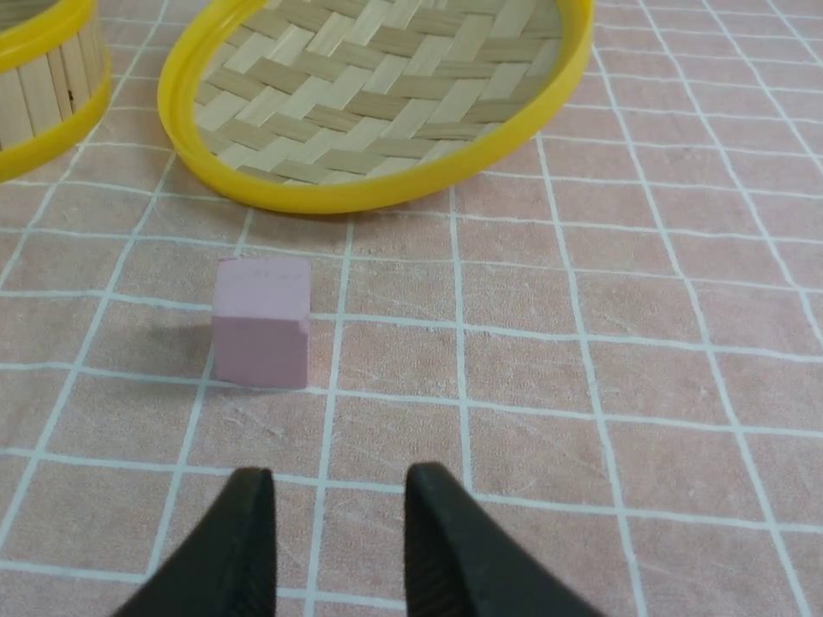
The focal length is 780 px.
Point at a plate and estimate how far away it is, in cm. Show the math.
Location: (342, 104)
Opposite edges: (159, 107), (561, 107)
Apparent span = 561 - 159 = 402 px
Real span ~ 20.2 cm
Distance = focal length * real span / apparent span = 780 * 20.2 / 402 = 39.2 cm
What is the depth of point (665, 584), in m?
0.233
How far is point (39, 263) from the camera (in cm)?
34.1
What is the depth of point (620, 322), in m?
0.317
